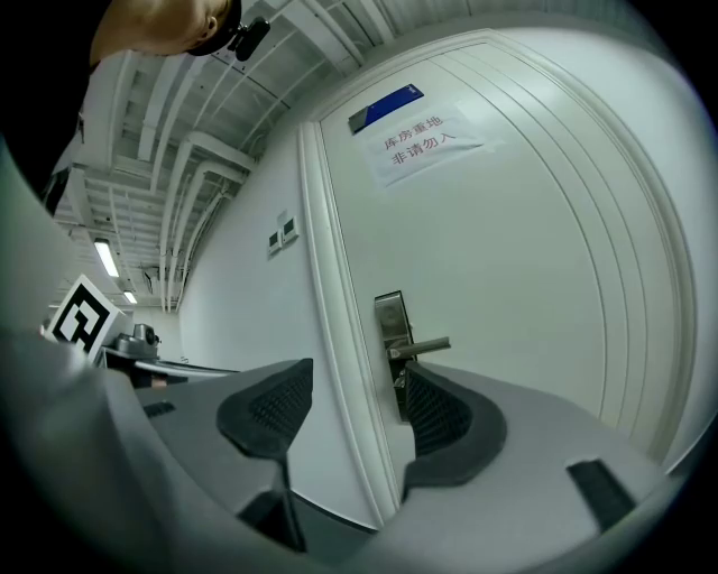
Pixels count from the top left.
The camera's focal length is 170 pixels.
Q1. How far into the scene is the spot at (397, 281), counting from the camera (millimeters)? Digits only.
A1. 398

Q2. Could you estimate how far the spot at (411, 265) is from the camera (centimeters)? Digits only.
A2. 38.4

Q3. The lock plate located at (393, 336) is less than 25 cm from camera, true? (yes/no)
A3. No

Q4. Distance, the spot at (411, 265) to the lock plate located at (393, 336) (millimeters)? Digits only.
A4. 173

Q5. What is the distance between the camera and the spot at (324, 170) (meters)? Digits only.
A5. 0.554

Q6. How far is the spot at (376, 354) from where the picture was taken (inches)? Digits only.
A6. 16.2

